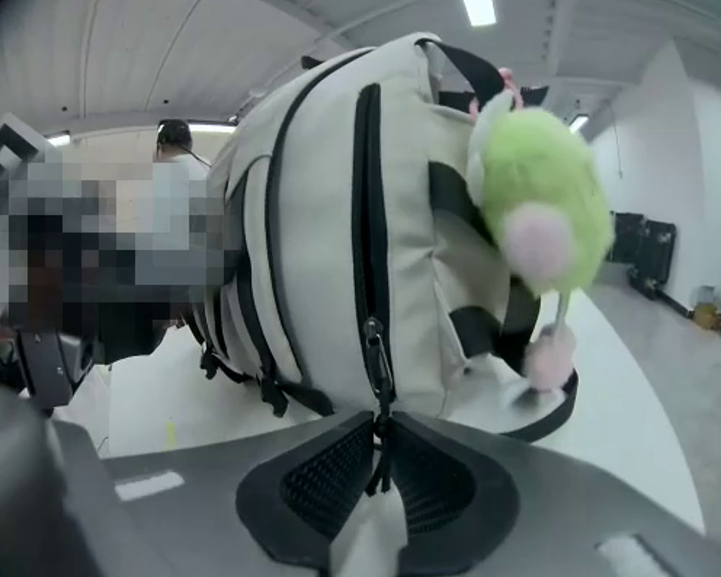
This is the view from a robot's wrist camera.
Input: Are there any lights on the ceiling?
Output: Yes, there are bright lights on the ceiling.
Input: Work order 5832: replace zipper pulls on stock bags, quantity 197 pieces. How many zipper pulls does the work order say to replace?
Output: The work order calls for 197 pieces.
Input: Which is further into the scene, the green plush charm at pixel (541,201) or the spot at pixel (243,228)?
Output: The spot at pixel (243,228)
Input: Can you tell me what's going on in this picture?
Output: A gripper is at the zipper of a pale backpack with a fuzzy charm on it, sitting on a white table in a bright room with someone in the background.
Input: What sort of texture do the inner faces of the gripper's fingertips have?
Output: A fine mesh-like grid
